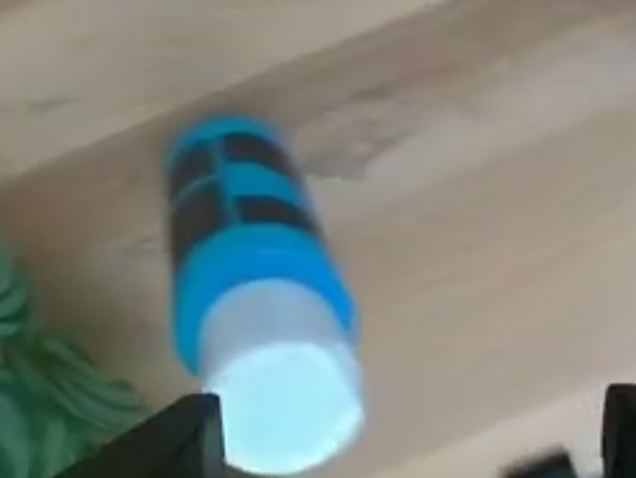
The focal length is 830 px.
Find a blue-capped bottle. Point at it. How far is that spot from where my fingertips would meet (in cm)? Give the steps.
Where the fingertips would meet: pixel (408, 417), depth ~ 11.0 cm
Blue-capped bottle: pixel (251, 290), depth ~ 14.3 cm
Forward = object depth - fingertip depth = 14.3 - 11.0 = 3.3 cm
Right of the fingertips ~ -2.4 cm
Down from the fingertips ~ -1.6 cm
Straight-line distance = sqrt(forward**2 + right**2 + down**2) = sqrt(3.3**2 + (-2.4)**2 + (-1.6)**2) = 4.4 cm
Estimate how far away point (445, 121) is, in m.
0.223
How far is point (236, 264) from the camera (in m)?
0.148
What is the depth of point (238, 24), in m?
0.199
